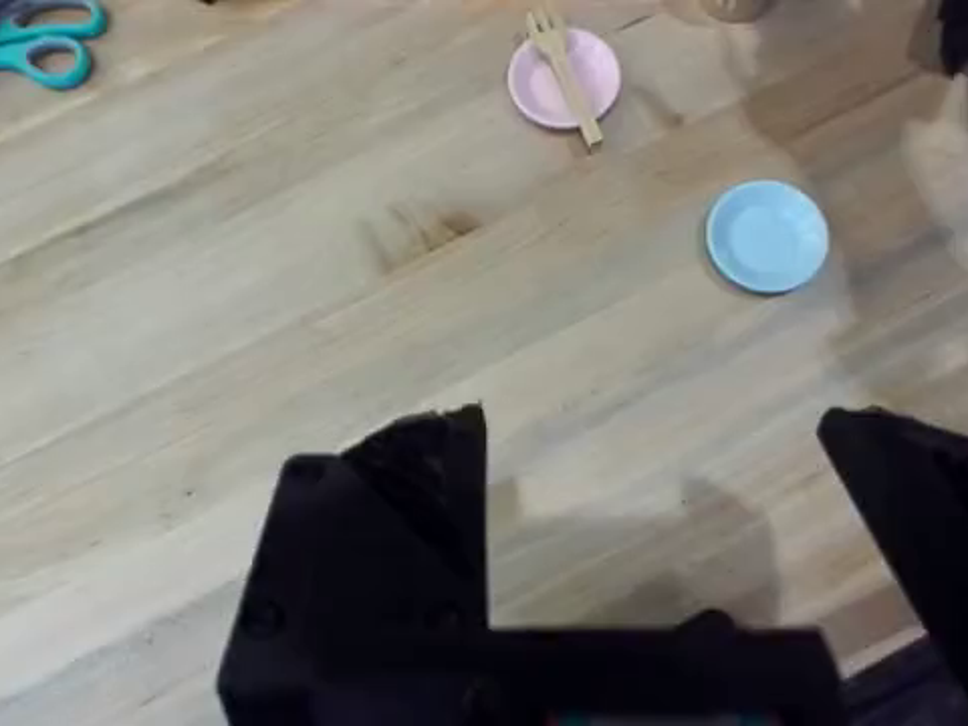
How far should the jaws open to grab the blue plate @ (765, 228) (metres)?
0.079 m
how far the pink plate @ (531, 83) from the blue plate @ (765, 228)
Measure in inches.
7.6 in
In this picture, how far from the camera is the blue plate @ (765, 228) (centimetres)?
49.4 cm
